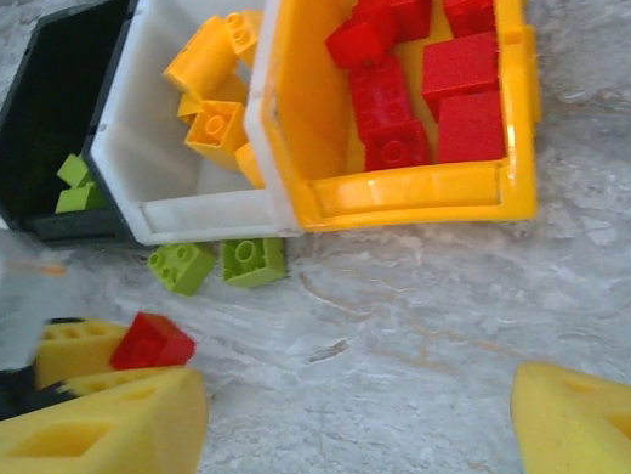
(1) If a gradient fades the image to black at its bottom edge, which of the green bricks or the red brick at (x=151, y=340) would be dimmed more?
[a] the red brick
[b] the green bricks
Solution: [a]
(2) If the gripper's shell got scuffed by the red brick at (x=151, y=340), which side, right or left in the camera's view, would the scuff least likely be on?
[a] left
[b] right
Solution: [b]
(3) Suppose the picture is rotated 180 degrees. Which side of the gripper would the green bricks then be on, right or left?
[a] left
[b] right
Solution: [b]
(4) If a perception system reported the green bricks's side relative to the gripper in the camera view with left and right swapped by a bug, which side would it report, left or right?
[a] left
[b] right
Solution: [b]
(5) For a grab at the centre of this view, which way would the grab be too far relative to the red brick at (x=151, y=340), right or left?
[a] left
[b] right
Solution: [b]
